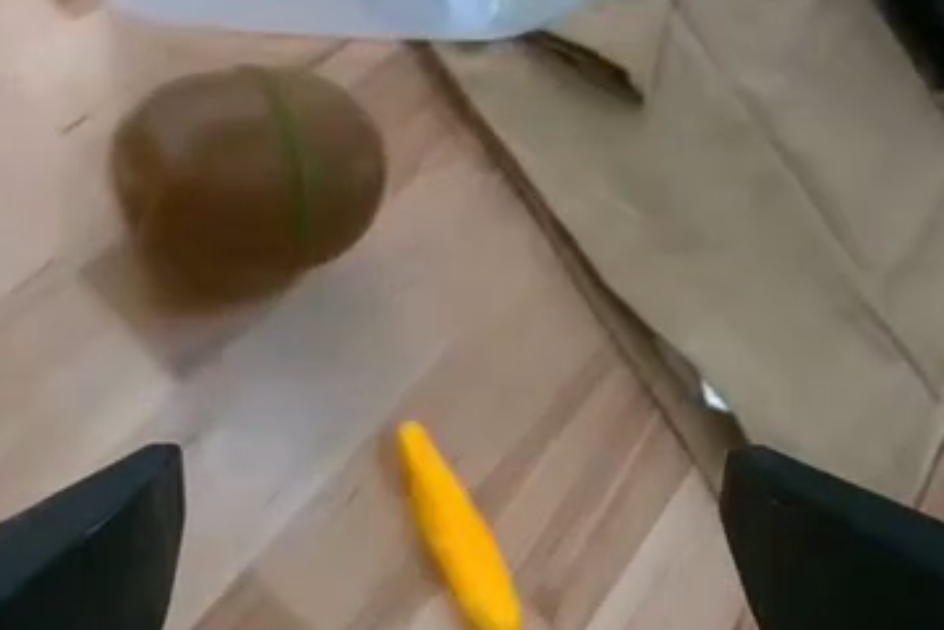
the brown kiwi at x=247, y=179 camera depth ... 19 cm
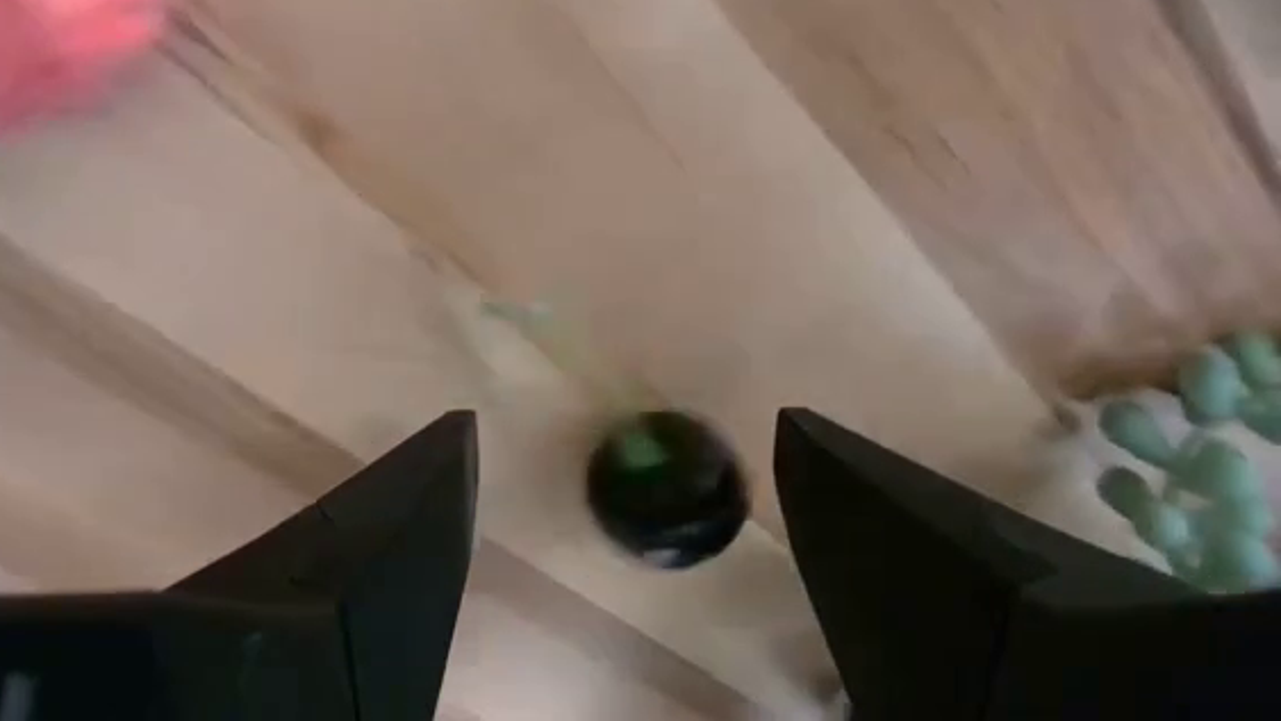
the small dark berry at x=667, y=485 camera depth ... 12 cm
